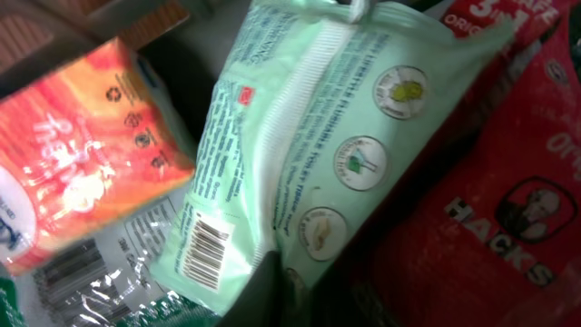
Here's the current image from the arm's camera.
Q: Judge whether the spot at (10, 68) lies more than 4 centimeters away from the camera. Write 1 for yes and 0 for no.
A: 1
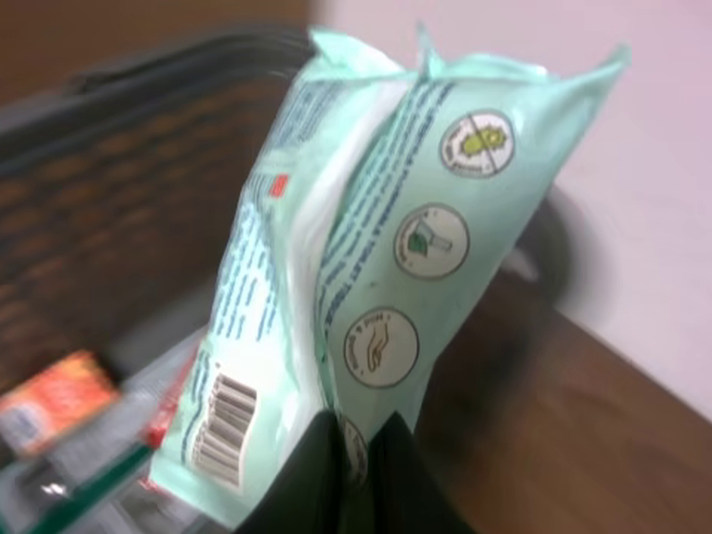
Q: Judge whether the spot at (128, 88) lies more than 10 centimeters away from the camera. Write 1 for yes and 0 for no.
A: 1
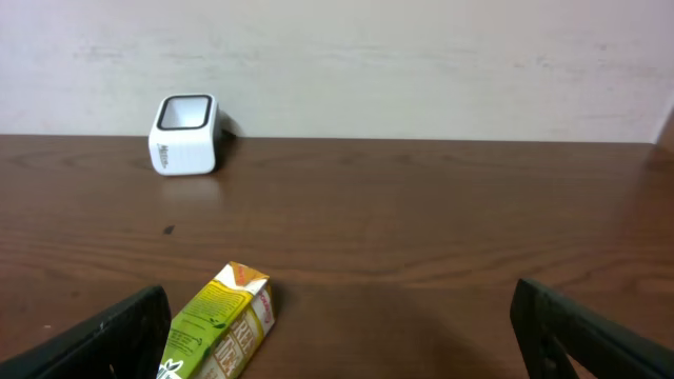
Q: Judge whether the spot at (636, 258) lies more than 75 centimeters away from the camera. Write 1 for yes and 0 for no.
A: 0
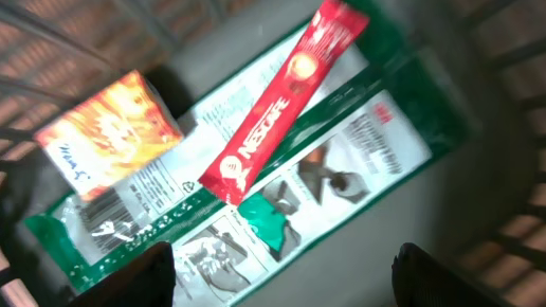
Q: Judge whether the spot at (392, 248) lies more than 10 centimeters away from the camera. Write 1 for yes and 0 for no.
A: 1
